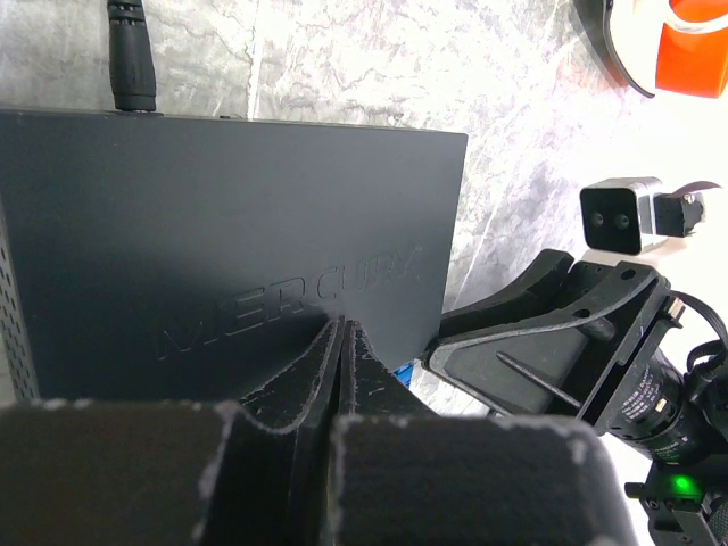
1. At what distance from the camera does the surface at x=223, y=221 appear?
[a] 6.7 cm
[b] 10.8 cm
[b] 10.8 cm
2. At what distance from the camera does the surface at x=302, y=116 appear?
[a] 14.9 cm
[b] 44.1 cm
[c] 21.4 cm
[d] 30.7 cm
[a] 14.9 cm
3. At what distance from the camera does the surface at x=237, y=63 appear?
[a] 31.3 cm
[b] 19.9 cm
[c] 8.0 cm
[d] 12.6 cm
[d] 12.6 cm
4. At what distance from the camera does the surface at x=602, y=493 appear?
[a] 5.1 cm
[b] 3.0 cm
[b] 3.0 cm
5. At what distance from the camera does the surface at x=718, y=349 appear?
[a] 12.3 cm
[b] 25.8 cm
[b] 25.8 cm
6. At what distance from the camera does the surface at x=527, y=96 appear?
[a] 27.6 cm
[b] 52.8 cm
[a] 27.6 cm
